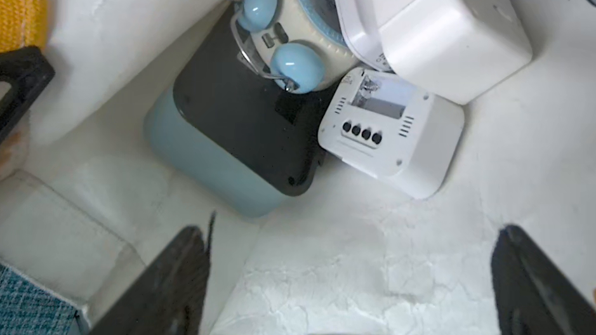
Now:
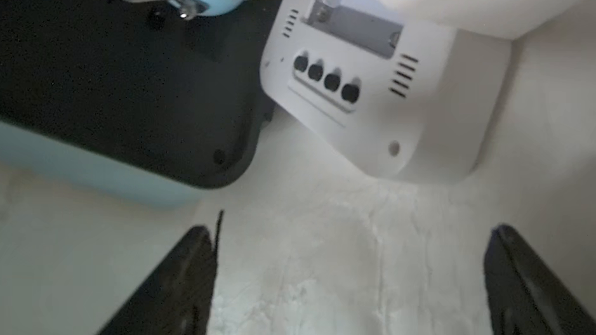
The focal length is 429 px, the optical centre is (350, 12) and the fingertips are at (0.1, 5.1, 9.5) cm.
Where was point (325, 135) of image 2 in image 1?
[359, 162]
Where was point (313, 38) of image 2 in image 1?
[355, 112]
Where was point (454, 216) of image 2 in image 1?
[428, 216]
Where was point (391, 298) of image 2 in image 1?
[389, 260]
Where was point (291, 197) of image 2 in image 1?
[330, 215]
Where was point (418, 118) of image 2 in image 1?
[412, 146]
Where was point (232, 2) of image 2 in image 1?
[312, 86]
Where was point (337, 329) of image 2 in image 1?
[358, 276]
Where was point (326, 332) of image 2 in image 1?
[351, 278]
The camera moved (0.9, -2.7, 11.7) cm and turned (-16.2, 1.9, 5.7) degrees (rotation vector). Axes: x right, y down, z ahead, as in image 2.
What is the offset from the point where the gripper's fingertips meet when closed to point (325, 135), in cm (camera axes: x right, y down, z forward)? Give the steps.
Same point in image 1: (359, 162)
Lens distortion: small, but non-square pixels can throw off triangulation
Depth: about 12.9 cm
Right of the camera: about -0.7 cm
Down from the camera: about 3.5 cm
From the fingertips = (right, down, depth) - fingertips = (-0.7, 3.5, 12.9) - (0.1, 5.1, 9.5) = (-0.8, -1.6, 3.4) cm
Between the fingers? no
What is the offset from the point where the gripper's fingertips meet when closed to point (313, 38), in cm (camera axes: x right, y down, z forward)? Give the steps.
Same point in image 1: (355, 112)
Lens distortion: small, but non-square pixels can throw off triangulation
Depth: about 14.9 cm
Right of the camera = (x - centre x) * depth / focal length = (313 - 350) * 14.9 / 429 = -1.3 cm
Down from the camera = (y - centre y) * depth / focal length = (38 - 12) * 14.9 / 429 = 0.9 cm
From the fingertips = (right, down, depth) - fingertips = (-1.3, 0.9, 14.9) - (0.1, 5.1, 9.5) = (-1.4, -4.2, 5.4) cm
Between the fingers? no
